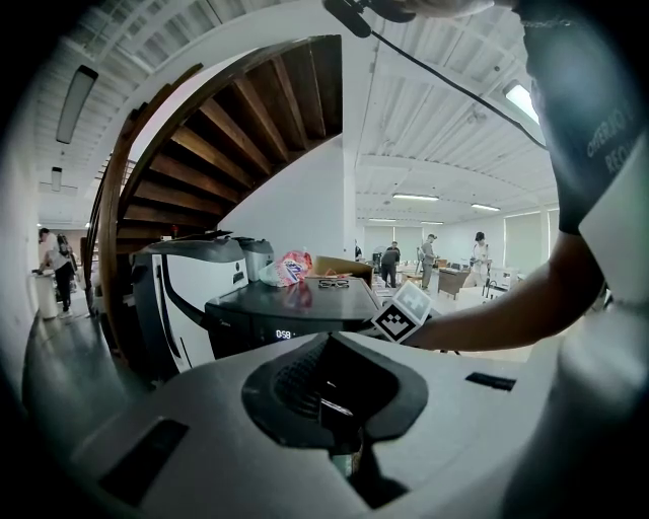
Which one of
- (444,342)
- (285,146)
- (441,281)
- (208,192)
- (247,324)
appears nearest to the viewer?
(444,342)

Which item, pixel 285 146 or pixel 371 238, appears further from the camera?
pixel 371 238

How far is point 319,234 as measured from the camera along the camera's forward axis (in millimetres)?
1854

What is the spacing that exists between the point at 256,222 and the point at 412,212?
396.7cm

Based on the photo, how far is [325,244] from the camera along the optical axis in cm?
187.1

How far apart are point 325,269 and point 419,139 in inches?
89.45

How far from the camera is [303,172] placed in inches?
68.67

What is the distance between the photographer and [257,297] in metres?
0.543

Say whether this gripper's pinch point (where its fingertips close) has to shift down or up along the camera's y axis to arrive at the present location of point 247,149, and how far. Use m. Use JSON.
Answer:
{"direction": "up", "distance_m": 1.087}

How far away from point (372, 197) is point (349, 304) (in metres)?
3.838

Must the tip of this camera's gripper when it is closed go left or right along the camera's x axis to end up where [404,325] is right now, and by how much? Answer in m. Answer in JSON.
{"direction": "right", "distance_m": 0.120}

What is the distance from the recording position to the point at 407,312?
217mm

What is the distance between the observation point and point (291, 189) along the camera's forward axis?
5.819 feet

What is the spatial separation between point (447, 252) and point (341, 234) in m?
4.397

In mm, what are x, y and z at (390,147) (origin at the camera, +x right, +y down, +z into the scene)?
(1017, -1738, 1982)

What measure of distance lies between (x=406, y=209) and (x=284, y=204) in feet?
11.343

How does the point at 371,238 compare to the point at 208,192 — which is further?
the point at 371,238

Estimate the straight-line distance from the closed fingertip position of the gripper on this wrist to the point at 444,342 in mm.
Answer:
253

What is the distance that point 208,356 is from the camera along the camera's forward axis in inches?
22.57

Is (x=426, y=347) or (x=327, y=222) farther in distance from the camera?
(x=327, y=222)

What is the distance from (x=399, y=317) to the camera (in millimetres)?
226

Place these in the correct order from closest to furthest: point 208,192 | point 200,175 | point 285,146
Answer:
1. point 200,175
2. point 208,192
3. point 285,146

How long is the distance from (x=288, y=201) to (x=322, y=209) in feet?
1.437

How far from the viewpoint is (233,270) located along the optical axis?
31.72 inches

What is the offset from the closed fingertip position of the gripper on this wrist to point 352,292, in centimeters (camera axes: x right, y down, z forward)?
(10.5, 9.0, 52.4)

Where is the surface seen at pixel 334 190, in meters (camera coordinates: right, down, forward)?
(0.104, -0.844, 1.791)

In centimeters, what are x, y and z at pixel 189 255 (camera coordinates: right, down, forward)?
(-64.8, -1.2, 58.7)
